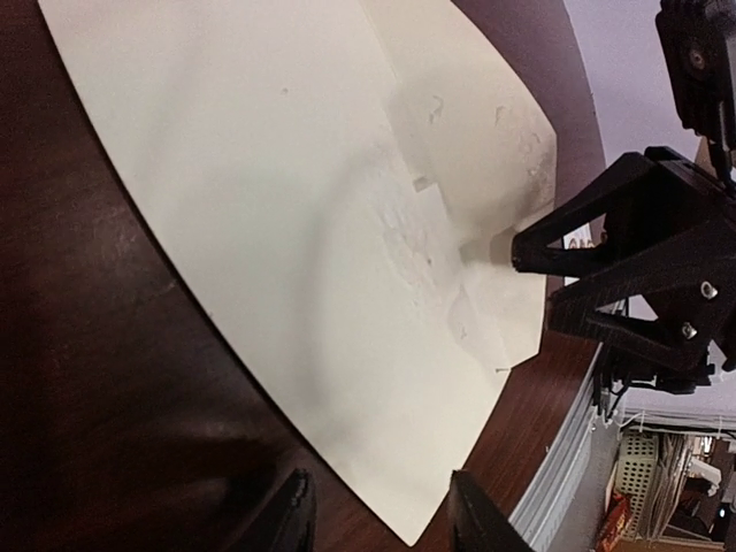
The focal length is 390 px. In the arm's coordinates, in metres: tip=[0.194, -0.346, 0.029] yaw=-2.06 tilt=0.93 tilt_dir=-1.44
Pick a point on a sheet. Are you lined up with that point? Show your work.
Sheet: at (269, 129)
Going straight down, the gripper lands at: (323, 464)
Gap right in the picture ≈ -0.024 m
Gap up in the picture ≈ 0.096 m
Picture right, in the arm's axes = (cos(yaw), sin(yaw)) = (cos(-2.06), sin(-2.06)) = (-0.470, -0.883)
Picture up, in the arm's axes = (-sin(yaw), cos(yaw)) = (0.883, -0.470)
Move = gap right · picture right + gap up · picture up = -0.024 · (-0.470, -0.883) + 0.096 · (0.883, -0.470) = (0.096, -0.024) m
Goal = tip + move = (0.194, -0.346) + (0.096, -0.024) = (0.290, -0.370) m
Length of the move = √(0.096² + (-0.024)²) = 0.099 m
Lined up (within 0.02 m)? 0.099 ≥ 0.02, so no
